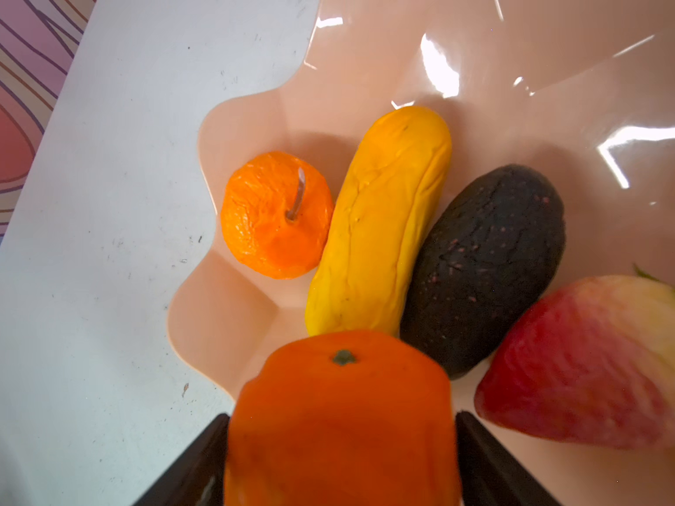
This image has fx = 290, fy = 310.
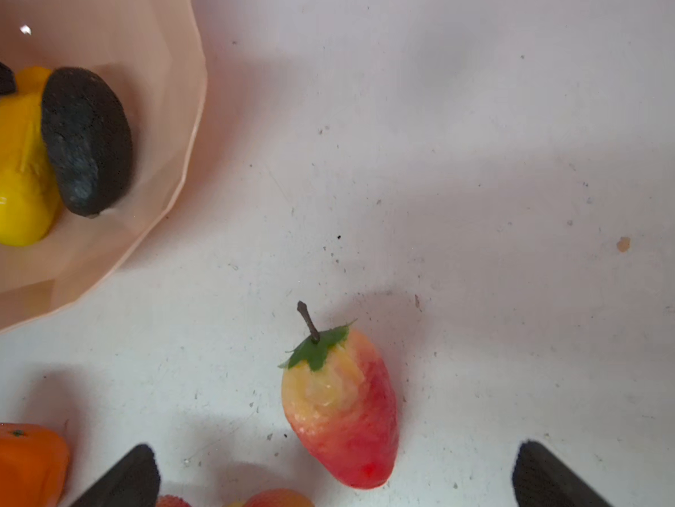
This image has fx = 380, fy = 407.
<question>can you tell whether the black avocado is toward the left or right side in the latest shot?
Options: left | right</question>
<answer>left</answer>
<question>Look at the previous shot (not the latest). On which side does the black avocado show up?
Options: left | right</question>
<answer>right</answer>
